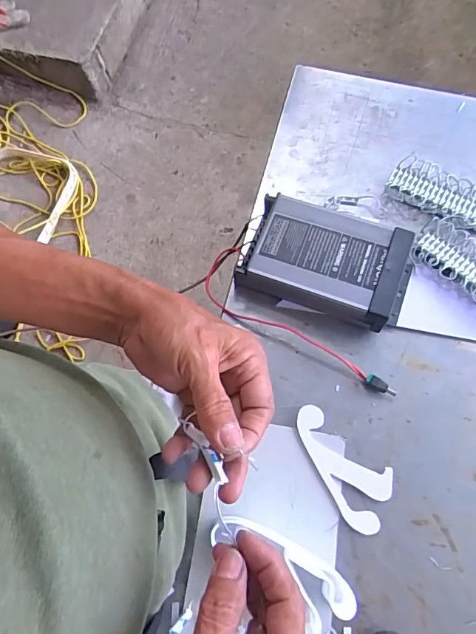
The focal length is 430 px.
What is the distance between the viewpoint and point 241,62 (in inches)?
65.65

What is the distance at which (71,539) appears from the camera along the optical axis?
244mm

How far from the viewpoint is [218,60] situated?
1.65 m

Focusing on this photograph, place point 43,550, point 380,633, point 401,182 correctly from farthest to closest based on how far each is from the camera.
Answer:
point 401,182, point 380,633, point 43,550

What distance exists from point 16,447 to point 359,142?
0.55 meters

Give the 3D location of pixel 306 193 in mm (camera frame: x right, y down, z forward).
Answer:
(89, -161, 566)

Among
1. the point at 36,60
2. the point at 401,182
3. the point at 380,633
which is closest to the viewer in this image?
the point at 380,633

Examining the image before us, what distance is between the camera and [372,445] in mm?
462

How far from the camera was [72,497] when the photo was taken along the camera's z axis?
0.25 m

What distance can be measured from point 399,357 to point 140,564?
344 millimetres

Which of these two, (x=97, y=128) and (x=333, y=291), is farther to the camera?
(x=97, y=128)

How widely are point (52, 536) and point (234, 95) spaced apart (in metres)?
1.68

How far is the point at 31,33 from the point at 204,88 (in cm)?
59.3

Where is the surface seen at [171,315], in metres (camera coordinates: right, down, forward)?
(-0.044, -0.001, 0.288)

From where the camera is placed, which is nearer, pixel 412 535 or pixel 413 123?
pixel 412 535

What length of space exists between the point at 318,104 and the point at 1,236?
0.47 meters

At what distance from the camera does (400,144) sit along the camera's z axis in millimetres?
590

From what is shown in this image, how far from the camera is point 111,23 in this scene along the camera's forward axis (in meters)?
1.47

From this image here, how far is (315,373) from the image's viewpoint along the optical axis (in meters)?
0.48

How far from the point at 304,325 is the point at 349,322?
52mm

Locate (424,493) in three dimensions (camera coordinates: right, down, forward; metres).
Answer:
(0.192, 0.181, 0.446)

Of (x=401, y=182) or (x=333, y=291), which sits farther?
(x=401, y=182)

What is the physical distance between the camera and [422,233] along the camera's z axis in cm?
53.4
